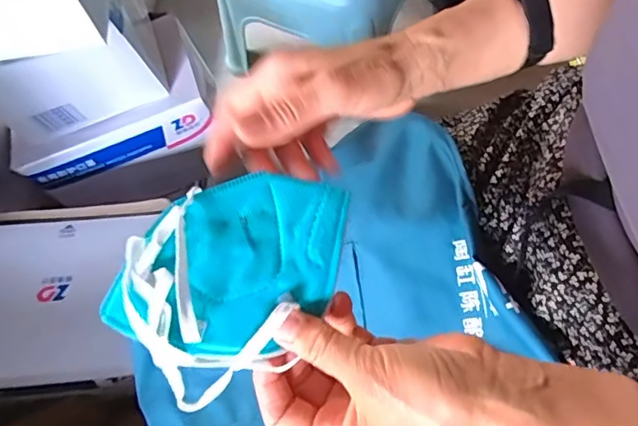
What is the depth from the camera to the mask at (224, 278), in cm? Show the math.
Opposite edges: (106, 295), (334, 295)
Physical size parallel to the image plane ≈ 12.7 cm
Apparent size = 334 − 106 = 228 px
Focal length ≈ 520 px
Depth = focal length × physical size / apparent size = 520 × 12.7 / 228 = 29.0 cm
